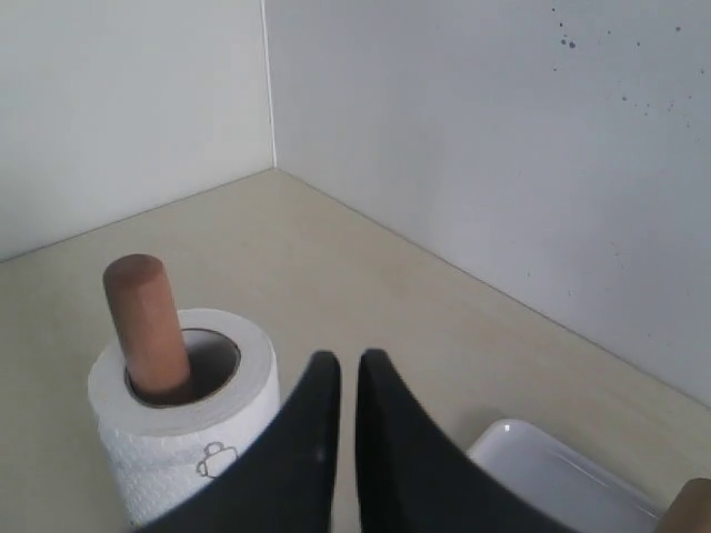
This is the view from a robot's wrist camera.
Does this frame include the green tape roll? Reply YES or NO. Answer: NO.
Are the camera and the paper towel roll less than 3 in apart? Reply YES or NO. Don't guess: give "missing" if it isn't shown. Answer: NO.
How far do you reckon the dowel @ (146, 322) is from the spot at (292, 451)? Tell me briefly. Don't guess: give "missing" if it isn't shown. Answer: Approximately 5.9 in.
